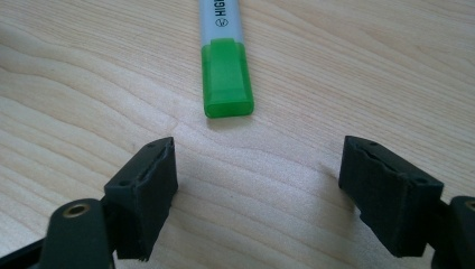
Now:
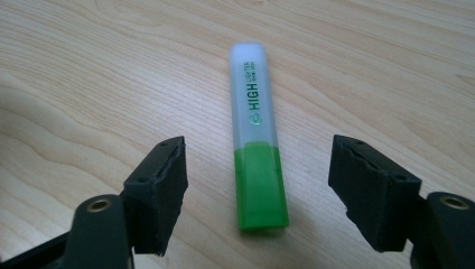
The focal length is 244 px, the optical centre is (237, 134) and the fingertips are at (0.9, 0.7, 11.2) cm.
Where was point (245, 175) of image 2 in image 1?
[211, 64]
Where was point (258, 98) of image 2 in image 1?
[224, 6]
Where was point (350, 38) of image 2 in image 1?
out of view
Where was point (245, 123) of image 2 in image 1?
[211, 25]
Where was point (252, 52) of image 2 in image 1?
out of view
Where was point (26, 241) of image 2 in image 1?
out of view
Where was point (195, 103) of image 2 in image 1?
[164, 23]
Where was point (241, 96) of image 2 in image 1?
[208, 6]
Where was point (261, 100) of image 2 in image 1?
[228, 7]
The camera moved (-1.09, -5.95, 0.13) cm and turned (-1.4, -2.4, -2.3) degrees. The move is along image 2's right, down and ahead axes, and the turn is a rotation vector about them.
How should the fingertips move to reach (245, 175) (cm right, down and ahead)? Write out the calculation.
Same point in image 1: (211, 64)
Lens distortion: small
Corrected for the turn = (211, 64) rotated by (1.4, 2.4, 2.3) degrees = (224, 57)
Shift in y = 57 - 175 = -118 px
Pixels from centre = 57 - 134 = -77 px
Depth = (focal length * move down - pixels from centre * move ahead) / shift = (244 * (-5.95) - (-77) * 0.13) / (-118) = (-1451.8 - (-10.01)) / (-118) = -1441.79 / (-118) = 12.2 cm
Right of the camera = (x - centre x) * depth / focal length = (245 - 237) * 12.2 / 244 = 0.4 cm
Down from the camera = (y - centre y) * depth / focal length = (175 - 134) * 12.2 / 244 = 2.0 cm
From the fingertips = (right, down, depth) - fingertips = (0.4, 2.0, 12.2) - (0.9, 0.7, 11.2) = (-0.5, 1.3, 1.0) cm
Between the fingers? maybe
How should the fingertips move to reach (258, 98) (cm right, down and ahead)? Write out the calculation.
Same point in image 1: (224, 6)
Lens distortion: small
Corrected for the turn = (224, 6) rotated by (1.4, 2.4, 2.3) degrees = (239, -2)
Shift in y = -2 - 98 = -100 px
Pixels from centre = -2 - 134 = -136 px
Depth = (focal length * move down - pixels from centre * move ahead) / shift = (244 * (-5.95) - (-136) * 0.13) / (-100) = (-1451.8 - (-17.68)) / (-100) = -1434.12 / (-100) = 14.3 cm
Right of the camera = (x - centre x) * depth / focal length = (258 - 237) * 14.3 / 244 = 1.2 cm
Down from the camera = (y - centre y) * depth / focal length = (98 - 134) * 14.3 / 244 = -2.1 cm
From the fingertips = (right, down, depth) - fingertips = (1.2, -2.1, 14.3) - (0.9, 0.7, 11.2) = (0.3, -2.8, 3.1) cm
Between the fingers? no
